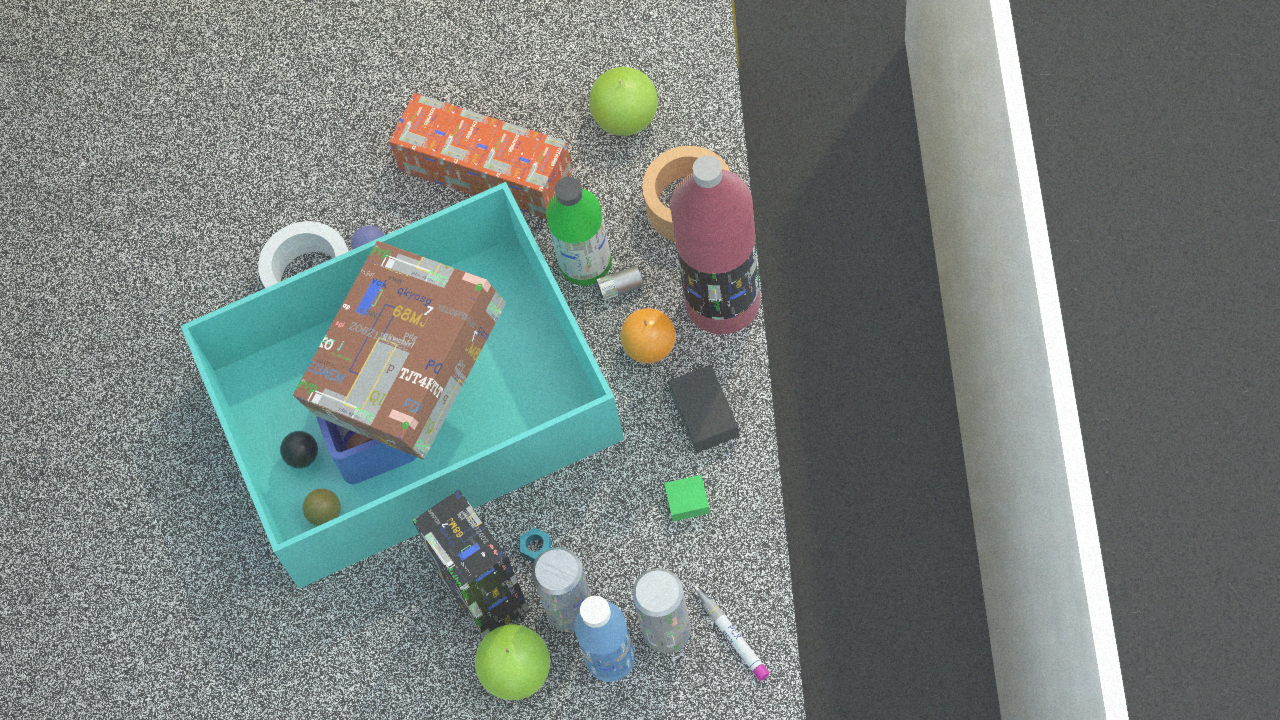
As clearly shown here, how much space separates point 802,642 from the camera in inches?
125.42

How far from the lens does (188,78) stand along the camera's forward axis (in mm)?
2810

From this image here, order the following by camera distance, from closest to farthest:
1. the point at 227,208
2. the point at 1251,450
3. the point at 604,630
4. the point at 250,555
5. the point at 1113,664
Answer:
the point at 1113,664, the point at 604,630, the point at 250,555, the point at 227,208, the point at 1251,450

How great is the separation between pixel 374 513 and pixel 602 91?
589 millimetres

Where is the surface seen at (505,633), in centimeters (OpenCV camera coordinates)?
(-14.3, 29.1, 239.9)

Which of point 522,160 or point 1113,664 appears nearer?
point 1113,664

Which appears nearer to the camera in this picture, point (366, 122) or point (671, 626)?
point (671, 626)

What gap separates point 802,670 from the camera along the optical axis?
316.9 centimetres

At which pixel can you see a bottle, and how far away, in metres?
[716,247], 2.404 metres

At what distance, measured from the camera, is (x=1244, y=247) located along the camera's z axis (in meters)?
3.383

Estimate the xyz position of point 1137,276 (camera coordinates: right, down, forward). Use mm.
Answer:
(745, -125, 3378)

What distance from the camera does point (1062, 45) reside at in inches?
140.02

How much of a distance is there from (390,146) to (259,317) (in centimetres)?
26.6

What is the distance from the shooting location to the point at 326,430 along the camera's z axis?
98.61 inches

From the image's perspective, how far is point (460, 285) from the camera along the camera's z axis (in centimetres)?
244.9

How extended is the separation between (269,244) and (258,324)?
0.366 ft

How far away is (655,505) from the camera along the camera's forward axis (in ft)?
8.265

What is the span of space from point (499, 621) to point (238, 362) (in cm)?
46.0
